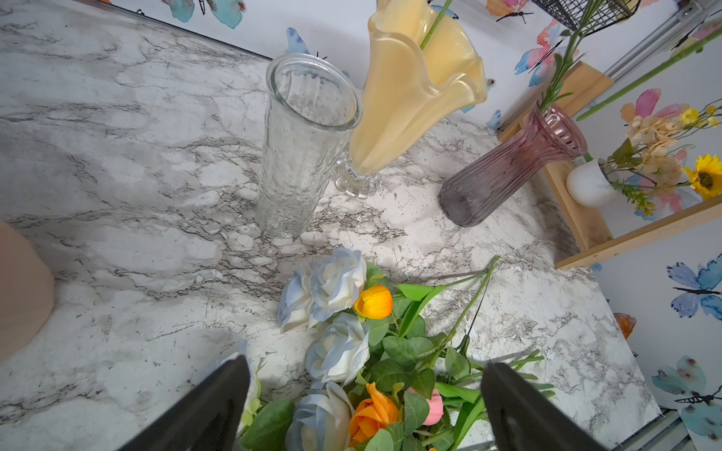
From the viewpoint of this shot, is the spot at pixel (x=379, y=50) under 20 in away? Yes.
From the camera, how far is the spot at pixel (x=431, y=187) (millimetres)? The depth is 513 mm.
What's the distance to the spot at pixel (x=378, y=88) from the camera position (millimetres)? About 260 mm from the camera.
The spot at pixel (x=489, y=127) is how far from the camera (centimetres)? About 73.2 cm.
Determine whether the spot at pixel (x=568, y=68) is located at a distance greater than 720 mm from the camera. No.
